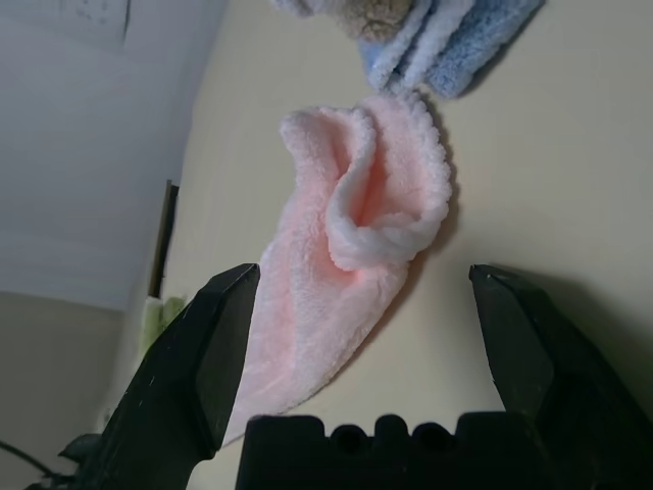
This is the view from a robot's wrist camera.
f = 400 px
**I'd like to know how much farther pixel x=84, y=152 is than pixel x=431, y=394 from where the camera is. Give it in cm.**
Roughly 98.5 centimetres.

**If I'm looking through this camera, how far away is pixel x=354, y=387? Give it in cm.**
Roughly 16.9 centimetres.

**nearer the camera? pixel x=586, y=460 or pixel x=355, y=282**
Pixel x=586, y=460.

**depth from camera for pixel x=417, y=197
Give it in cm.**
Roughly 15.7 centimetres.

